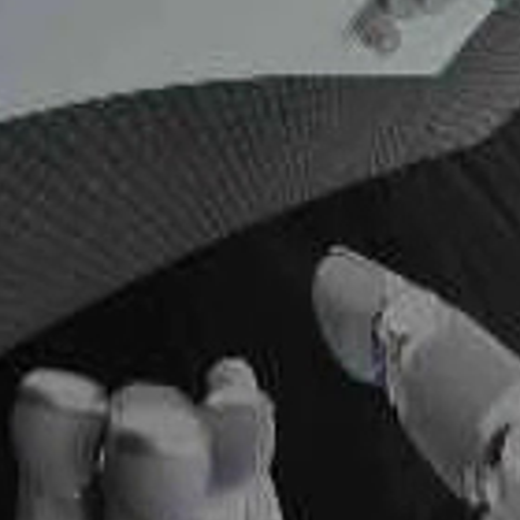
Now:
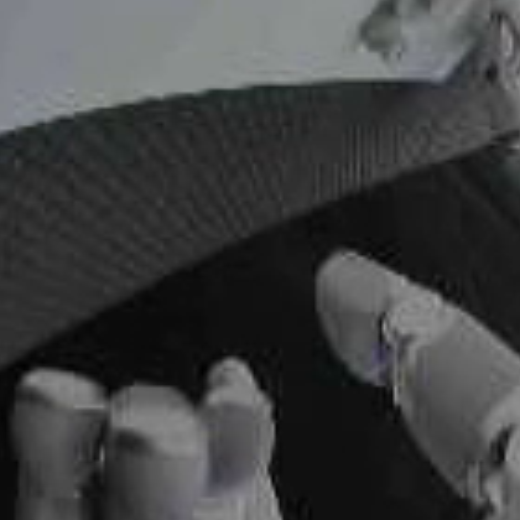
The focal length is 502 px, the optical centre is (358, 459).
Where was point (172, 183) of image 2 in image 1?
[169, 174]
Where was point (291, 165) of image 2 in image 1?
[286, 158]
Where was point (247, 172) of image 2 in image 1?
[242, 164]
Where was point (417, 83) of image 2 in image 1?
[412, 78]
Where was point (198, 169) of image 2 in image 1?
[194, 160]
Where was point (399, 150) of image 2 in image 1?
[394, 144]
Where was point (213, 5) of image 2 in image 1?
out of view
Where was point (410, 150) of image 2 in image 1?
[405, 144]
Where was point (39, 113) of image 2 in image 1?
[38, 103]
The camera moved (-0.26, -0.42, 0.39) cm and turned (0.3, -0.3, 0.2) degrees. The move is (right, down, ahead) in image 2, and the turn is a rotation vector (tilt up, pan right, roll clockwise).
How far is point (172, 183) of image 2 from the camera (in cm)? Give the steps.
Same point in image 1: (169, 174)
Lens distortion: too large to triangulate
Depth by eye ~ 22.9 cm
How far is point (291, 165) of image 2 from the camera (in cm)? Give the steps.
Same point in image 1: (286, 158)
Lens distortion: too large to triangulate
Depth by eye ~ 32.1 cm
